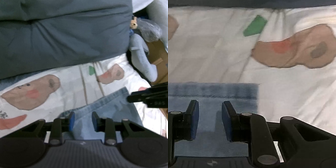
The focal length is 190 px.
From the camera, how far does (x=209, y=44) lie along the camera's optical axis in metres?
0.330

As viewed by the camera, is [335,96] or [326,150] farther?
[335,96]

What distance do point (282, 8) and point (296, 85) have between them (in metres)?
0.153

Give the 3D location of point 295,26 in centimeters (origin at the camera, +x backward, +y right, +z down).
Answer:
(-32.6, 8.1, -10.0)

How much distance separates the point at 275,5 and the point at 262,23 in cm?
4.4

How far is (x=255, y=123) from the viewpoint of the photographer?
90 millimetres

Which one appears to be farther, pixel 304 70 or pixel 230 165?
pixel 304 70

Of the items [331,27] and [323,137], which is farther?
[331,27]

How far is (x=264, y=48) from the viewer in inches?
12.88

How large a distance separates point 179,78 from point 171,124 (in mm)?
235

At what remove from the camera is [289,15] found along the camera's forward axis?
334 mm

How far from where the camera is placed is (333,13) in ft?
1.011

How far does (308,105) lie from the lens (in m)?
0.285

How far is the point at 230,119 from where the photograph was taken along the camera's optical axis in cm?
10.1

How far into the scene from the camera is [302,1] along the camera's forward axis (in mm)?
318

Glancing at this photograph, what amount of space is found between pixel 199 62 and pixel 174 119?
9.40 inches

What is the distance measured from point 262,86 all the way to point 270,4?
6.32 inches

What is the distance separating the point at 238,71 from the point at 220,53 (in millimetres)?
50

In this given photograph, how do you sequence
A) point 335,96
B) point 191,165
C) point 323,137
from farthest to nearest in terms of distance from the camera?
1. point 335,96
2. point 323,137
3. point 191,165

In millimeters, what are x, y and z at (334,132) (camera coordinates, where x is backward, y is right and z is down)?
(-269, 131, 77)

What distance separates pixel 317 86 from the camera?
29.0 centimetres

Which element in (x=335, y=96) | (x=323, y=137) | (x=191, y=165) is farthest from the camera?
(x=335, y=96)

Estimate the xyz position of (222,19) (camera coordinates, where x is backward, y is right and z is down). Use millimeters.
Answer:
(-354, -57, -129)
